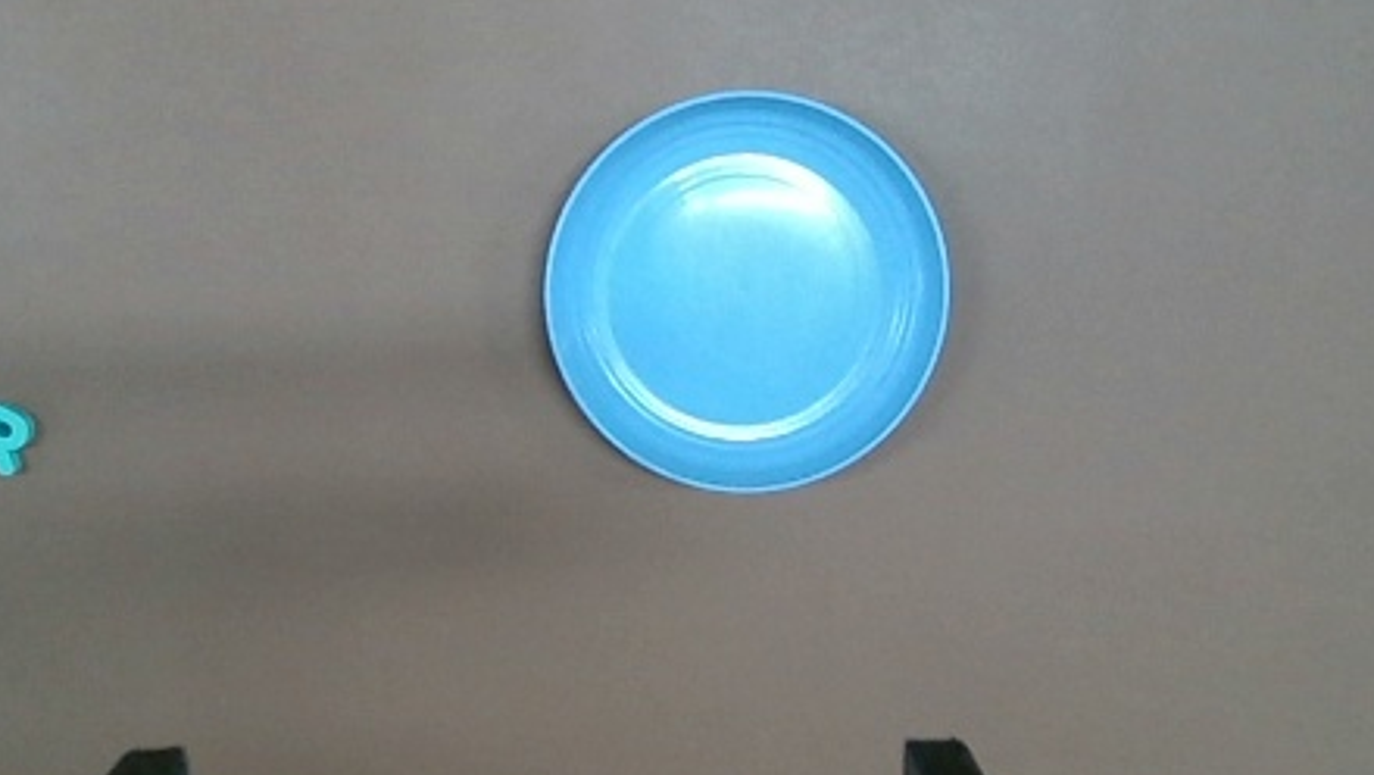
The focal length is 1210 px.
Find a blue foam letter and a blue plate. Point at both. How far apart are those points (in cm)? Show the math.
Blue foam letter: pixel (4, 432), depth ≈ 62.6 cm
Blue plate: pixel (744, 292), depth ≈ 61.2 cm
Offset in the image plane ≈ 39.1 cm
Depth offset = 62.6 − 61.2 = 1.4 cm
Total distance = √(offset in the image plane² + depth offset²) = √(39.1² + 1.4²) = 39.1 cm
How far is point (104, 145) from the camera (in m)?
0.61
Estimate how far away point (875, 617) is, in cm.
63.5
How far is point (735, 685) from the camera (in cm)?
64.1
